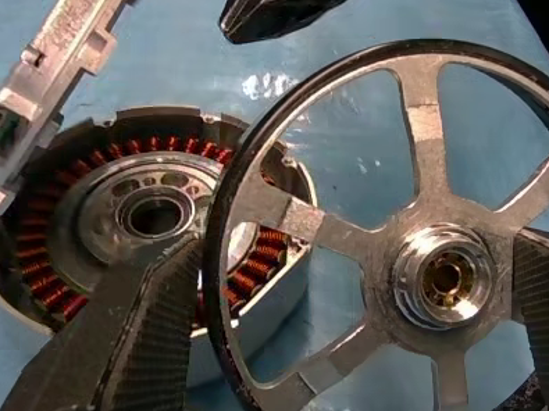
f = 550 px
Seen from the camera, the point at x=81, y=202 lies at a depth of one hundred sixty-six millimetres.
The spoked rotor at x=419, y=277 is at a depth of ninety-five millimetres.
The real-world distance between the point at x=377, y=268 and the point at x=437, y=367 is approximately twenty-three millimetres.
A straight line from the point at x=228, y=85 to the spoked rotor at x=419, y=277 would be one hundred eighty-four millimetres long.
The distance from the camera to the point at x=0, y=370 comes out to one hundred fifty-five millimetres.
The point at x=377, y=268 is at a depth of ninety-seven millimetres.
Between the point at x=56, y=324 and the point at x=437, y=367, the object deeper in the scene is the point at x=56, y=324.
